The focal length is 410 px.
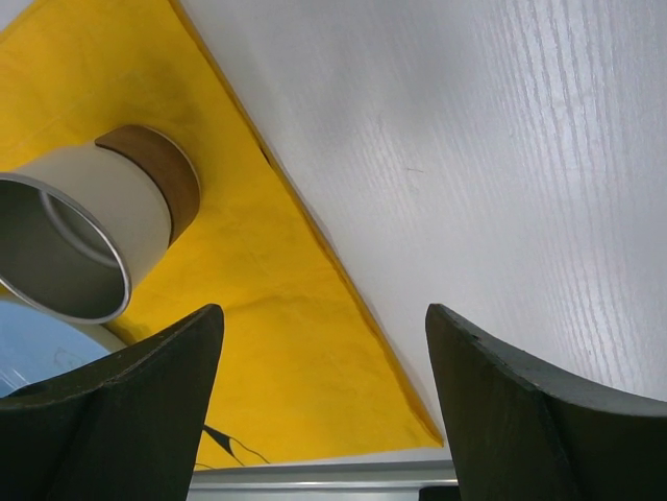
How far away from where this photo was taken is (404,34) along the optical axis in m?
0.173

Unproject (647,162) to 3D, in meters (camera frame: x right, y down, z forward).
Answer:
(0.142, -0.041, 0.183)

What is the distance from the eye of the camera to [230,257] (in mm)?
260

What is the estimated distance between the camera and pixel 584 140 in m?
0.183

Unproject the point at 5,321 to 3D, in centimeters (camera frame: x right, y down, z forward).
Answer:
(-27.0, 5.6, 33.2)

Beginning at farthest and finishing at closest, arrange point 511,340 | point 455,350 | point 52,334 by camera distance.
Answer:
1. point 52,334
2. point 511,340
3. point 455,350

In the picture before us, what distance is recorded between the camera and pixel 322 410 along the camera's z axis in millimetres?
337

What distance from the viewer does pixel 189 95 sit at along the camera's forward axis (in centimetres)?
20.5

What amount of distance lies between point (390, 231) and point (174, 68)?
139mm

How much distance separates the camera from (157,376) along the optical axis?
0.092m

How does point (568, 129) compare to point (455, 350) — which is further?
point (568, 129)

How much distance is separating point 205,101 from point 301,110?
50mm

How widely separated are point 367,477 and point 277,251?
267mm

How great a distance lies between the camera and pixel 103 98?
215 mm

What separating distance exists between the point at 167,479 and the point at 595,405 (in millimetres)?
94

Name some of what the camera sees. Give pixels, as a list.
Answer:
- cup (95, 230)

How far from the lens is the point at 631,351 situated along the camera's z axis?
0.800 feet

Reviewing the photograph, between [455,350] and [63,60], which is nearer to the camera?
[455,350]
